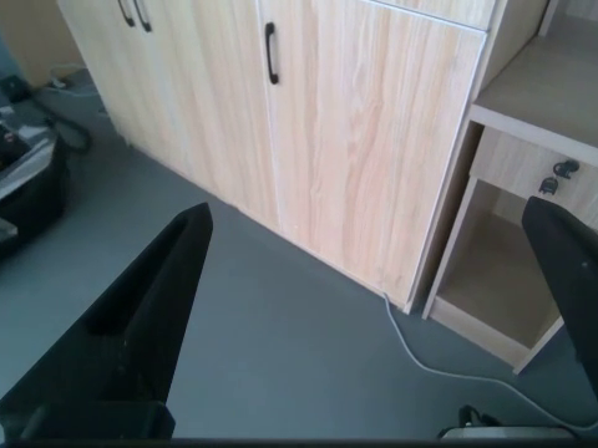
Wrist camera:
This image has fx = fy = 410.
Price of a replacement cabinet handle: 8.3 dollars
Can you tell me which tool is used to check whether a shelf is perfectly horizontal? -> A spirit level
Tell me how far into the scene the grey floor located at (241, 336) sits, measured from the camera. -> Roughly 40.9 inches
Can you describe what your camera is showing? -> The camera looks down past two black gripper fingers at a grey floor, with light wood furniture behind, a pale cable on the right and some dark objects at the left edge.
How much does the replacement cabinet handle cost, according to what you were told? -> The replacement cabinet handle costs 8.3 dollars.
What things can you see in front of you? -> I can see wooden cabinets with dark handles, an open shelf unit with a small drawer, keys in a lock, a pale cable, a grey floor and black gripper fingers.
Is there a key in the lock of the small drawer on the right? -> Yes, there is a key in the drawer's lock.
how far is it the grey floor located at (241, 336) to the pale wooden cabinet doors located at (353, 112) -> Roughly 24.4 inches
